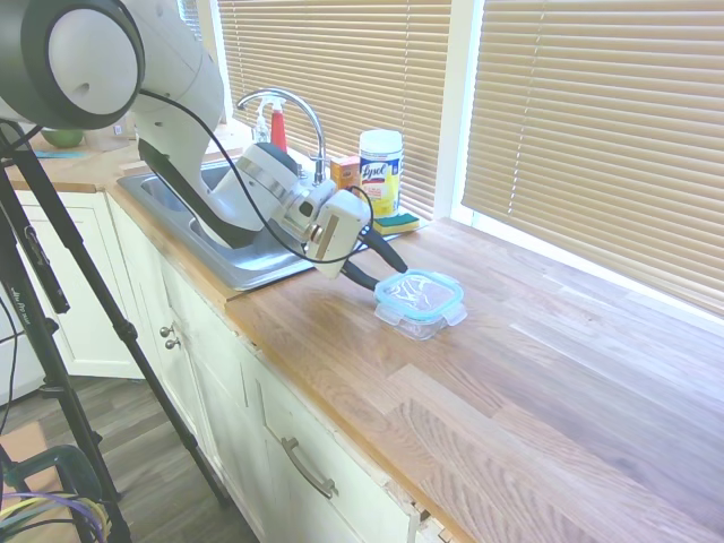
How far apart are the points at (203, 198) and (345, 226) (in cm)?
23.3
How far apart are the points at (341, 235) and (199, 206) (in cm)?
24.2
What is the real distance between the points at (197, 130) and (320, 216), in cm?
26.1
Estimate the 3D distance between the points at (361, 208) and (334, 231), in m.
0.072
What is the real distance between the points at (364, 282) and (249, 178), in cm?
28.2
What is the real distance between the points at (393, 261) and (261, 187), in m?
0.244
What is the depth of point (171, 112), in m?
0.494
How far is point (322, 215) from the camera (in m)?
0.746
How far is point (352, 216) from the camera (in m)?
0.717
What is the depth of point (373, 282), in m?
0.829
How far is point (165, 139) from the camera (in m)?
0.521
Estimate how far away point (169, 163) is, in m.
0.544
